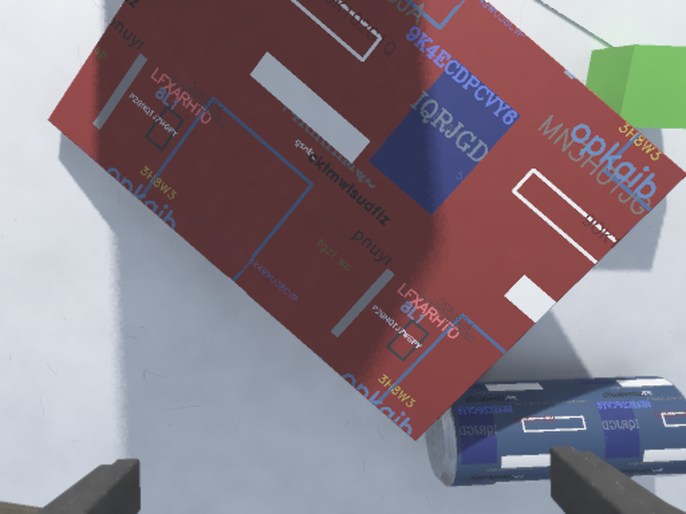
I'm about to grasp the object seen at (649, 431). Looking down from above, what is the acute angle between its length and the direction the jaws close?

1 degree.

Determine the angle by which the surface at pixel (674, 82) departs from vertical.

90 degrees.

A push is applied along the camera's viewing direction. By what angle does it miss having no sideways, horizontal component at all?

19 degrees.

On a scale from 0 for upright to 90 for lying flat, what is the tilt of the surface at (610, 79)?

0 degrees.

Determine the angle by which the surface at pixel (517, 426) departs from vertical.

47 degrees.

